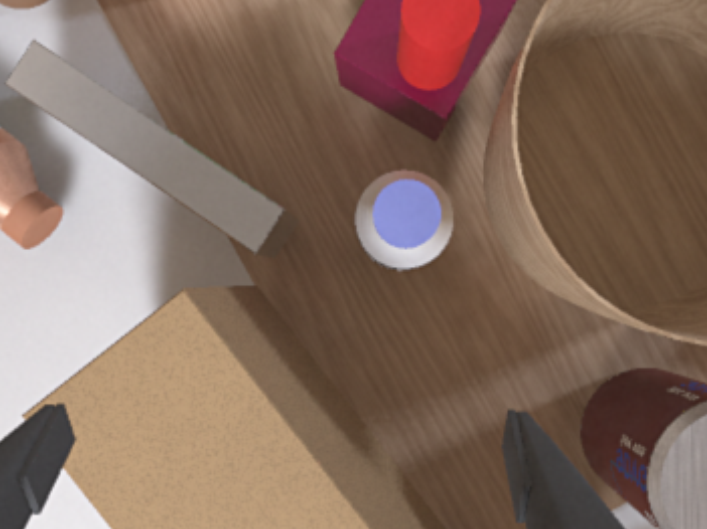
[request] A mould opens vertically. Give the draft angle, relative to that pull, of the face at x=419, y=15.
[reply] approximately 90 degrees
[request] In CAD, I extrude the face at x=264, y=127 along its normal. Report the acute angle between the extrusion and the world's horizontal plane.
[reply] approximately 90 degrees
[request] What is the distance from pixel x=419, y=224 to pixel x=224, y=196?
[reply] approximately 4 inches
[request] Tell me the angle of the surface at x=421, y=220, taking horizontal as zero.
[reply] approximately 0 degrees
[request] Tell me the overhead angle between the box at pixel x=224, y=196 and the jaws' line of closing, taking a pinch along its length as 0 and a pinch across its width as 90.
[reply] approximately 33 degrees
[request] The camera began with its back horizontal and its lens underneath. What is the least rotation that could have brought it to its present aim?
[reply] approximately 2 degrees
